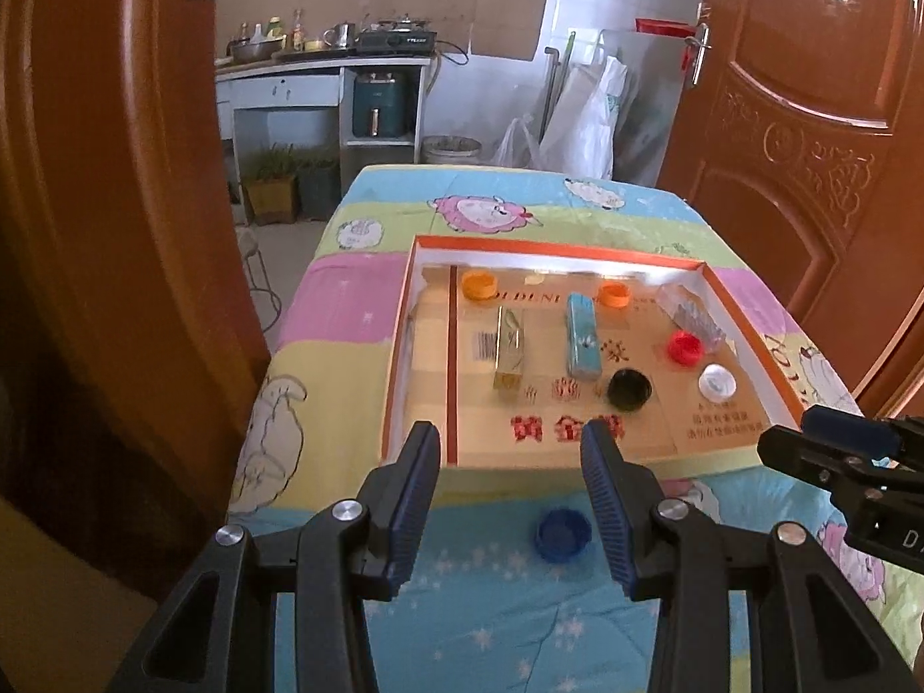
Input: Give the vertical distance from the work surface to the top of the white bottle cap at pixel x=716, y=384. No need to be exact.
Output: 2 cm
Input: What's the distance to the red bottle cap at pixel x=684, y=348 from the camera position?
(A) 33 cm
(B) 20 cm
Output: A
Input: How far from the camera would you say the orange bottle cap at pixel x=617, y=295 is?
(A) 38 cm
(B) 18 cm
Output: A
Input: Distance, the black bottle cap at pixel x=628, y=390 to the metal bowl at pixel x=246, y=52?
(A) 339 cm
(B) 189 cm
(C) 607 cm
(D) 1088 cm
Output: B
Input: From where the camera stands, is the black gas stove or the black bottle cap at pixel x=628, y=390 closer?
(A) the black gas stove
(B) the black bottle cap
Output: B
